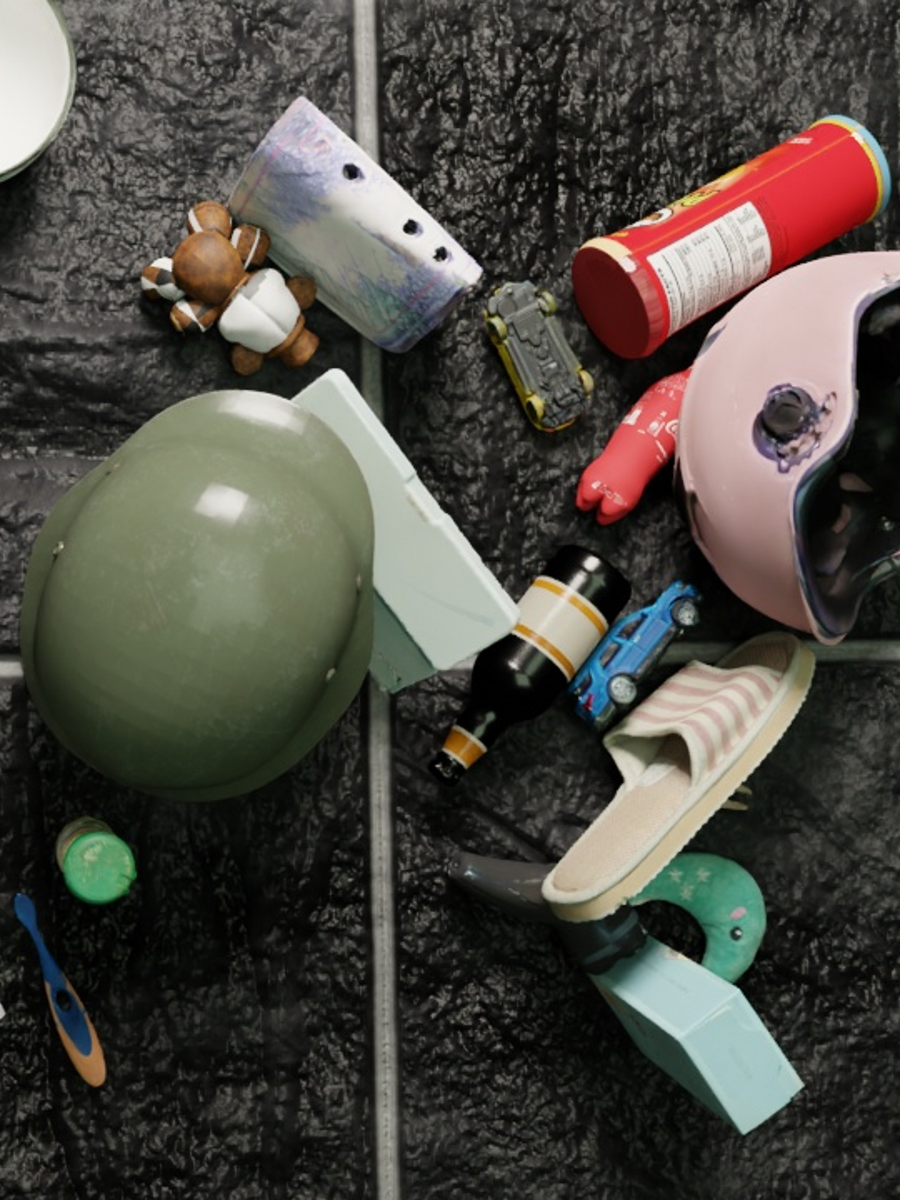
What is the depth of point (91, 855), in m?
0.92
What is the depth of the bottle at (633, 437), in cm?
106.5
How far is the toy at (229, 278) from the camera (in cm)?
99.8
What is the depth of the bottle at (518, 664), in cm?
102.9
